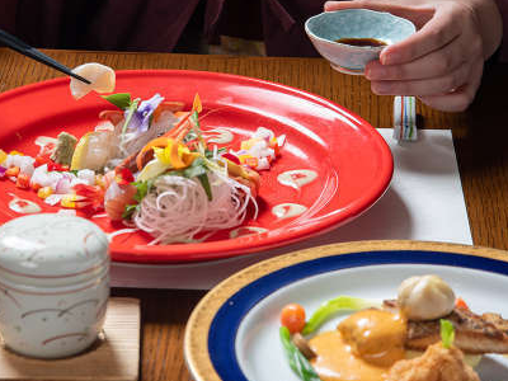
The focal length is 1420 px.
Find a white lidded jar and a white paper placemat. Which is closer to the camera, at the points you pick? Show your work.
White lidded jar: pixel (48, 283), depth ≈ 71.3 cm
White paper placemat: pixel (386, 219), depth ≈ 92.1 cm
Comparison: 71.3 < 92.1
Closer: white lidded jar
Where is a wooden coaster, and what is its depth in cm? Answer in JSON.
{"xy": [48, 372], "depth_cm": 72.7}
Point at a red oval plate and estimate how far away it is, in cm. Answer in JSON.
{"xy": [222, 108], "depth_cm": 107.7}
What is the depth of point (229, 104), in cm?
107.7
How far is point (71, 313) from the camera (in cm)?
72.4
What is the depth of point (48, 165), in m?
0.98
